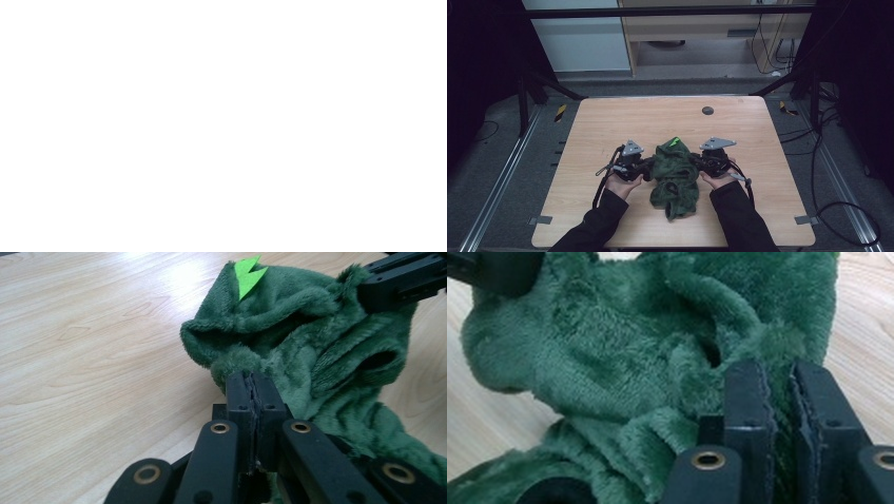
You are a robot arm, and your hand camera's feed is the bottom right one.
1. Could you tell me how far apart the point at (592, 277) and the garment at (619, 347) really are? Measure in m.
0.032 m
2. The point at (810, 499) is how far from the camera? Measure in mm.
77 mm
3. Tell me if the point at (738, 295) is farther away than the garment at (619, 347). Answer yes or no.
no
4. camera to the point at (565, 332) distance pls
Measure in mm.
164 mm
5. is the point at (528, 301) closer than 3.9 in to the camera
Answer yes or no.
no
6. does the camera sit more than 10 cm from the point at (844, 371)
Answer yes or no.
yes
